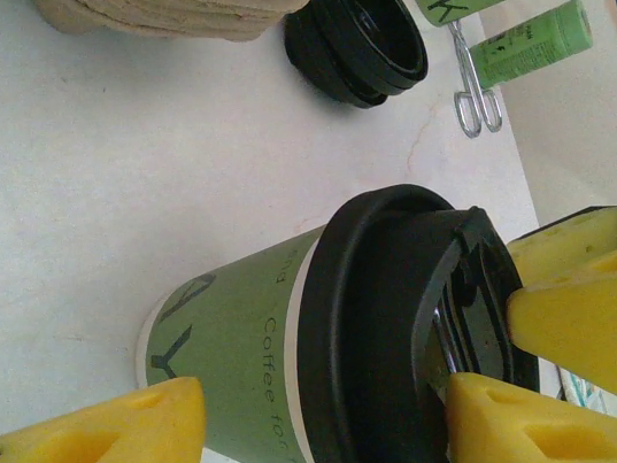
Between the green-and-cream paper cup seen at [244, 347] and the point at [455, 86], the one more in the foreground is the green-and-cream paper cup seen at [244, 347].
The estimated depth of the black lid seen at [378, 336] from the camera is 4 inches.
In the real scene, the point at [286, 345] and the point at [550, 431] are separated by 2 inches, point to point.
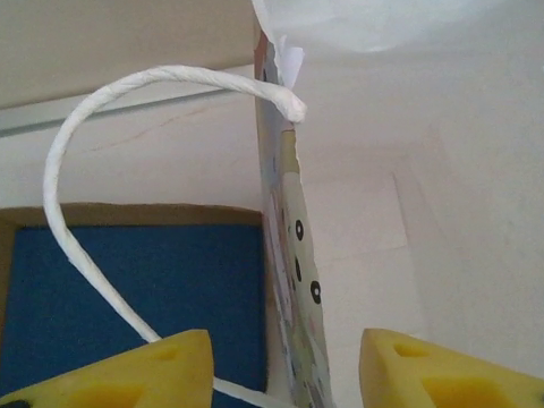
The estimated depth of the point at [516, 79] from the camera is 17 inches.
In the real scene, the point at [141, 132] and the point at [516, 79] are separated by 14 inches, point to point.
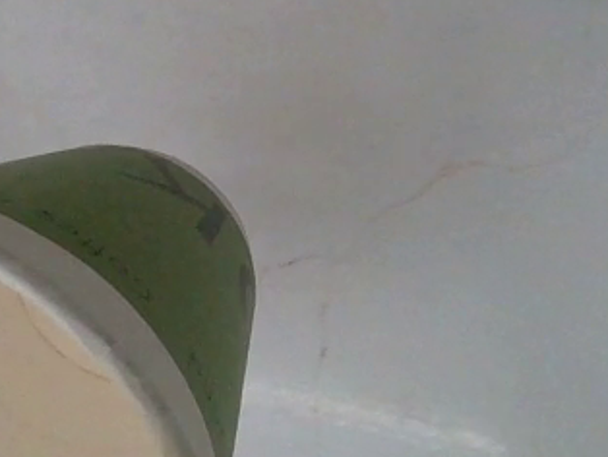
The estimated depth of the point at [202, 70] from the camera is 10 inches.
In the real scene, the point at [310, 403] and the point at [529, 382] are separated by 3 inches, point to point.
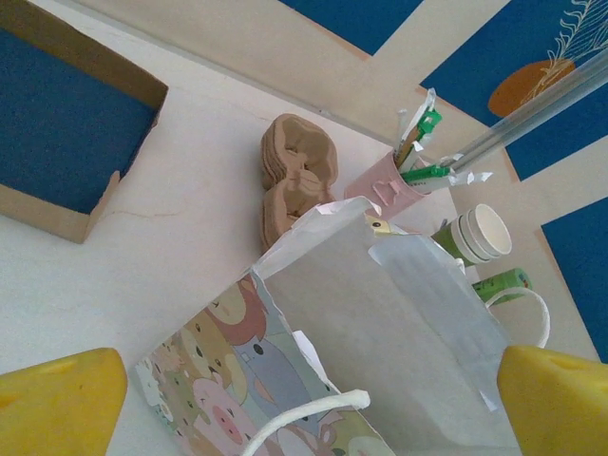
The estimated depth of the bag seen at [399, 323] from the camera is 11 inches.
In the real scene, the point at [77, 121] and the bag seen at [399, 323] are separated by 16 inches, point to point.
